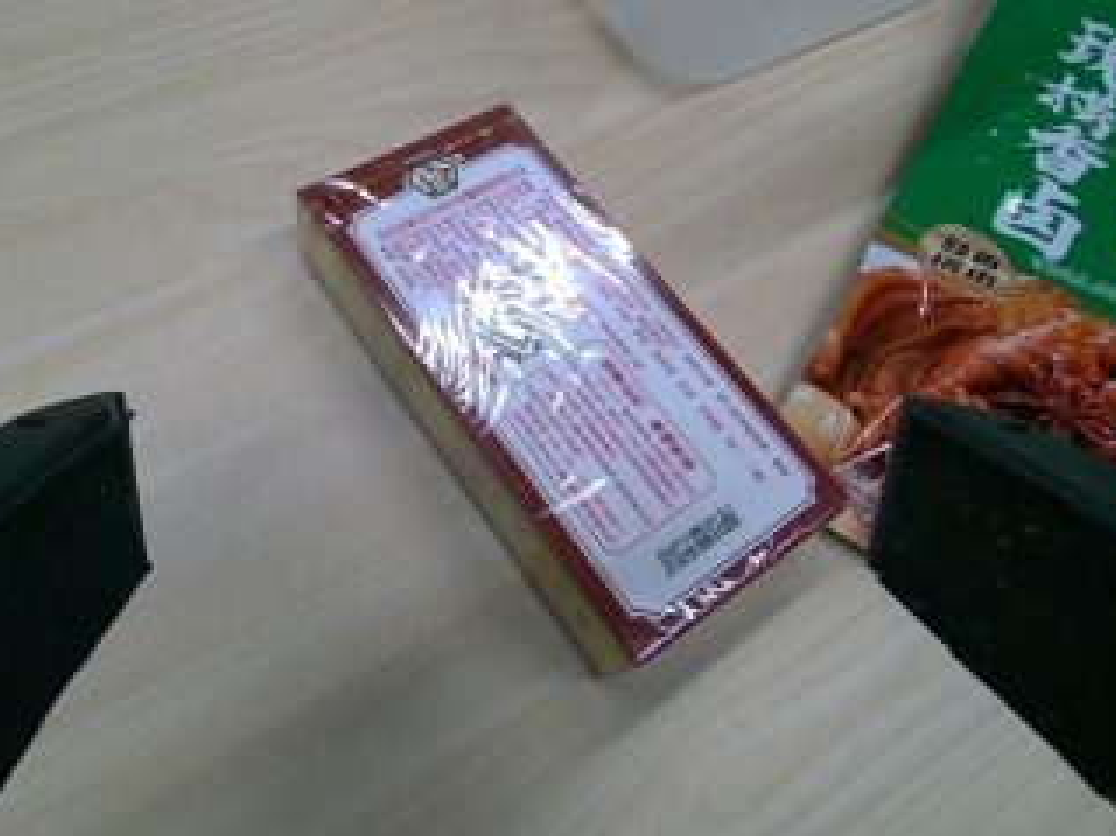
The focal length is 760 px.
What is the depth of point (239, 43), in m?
0.213
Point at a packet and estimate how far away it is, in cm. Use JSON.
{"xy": [645, 480], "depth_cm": 14.6}
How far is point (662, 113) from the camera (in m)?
0.220
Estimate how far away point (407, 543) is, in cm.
16.0
